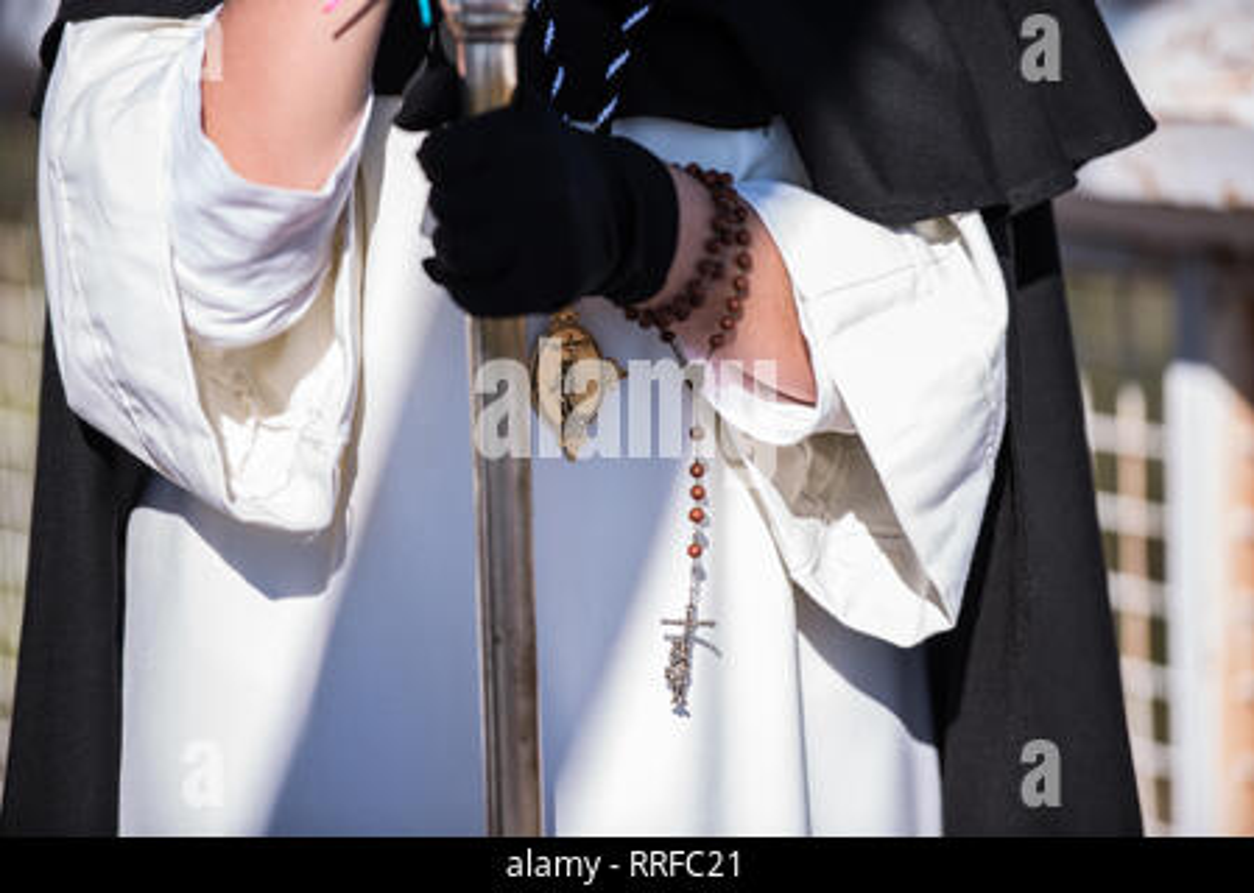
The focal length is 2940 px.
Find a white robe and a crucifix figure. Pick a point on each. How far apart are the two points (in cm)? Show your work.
White robe: pixel (378, 495), depth ~ 158.0 cm
Crucifix figure: pixel (682, 654), depth ~ 155.3 cm
Gap across the image ~ 18.3 cm
Depth gap = 158.0 - 155.3 = 2.7 cm
Straight-line distance = sqrt(gap across the image**2 + depth gap**2) = sqrt(18.3**2 + 2.7**2) = 18.5 cm
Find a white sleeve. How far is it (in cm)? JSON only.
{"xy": [180, 277], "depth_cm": 146.8}
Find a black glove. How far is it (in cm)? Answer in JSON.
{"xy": [546, 213], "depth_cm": 132.9}
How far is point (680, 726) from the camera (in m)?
1.57
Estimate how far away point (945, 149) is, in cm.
153.3
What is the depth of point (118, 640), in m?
1.69
